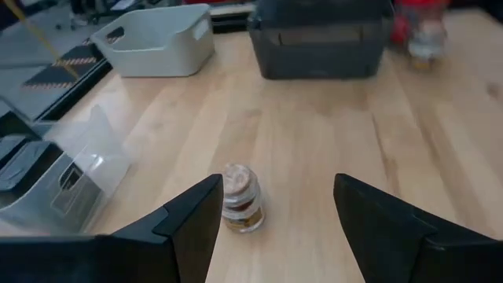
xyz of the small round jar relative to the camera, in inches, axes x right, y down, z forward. (-0.3, 2.4, 8.4)
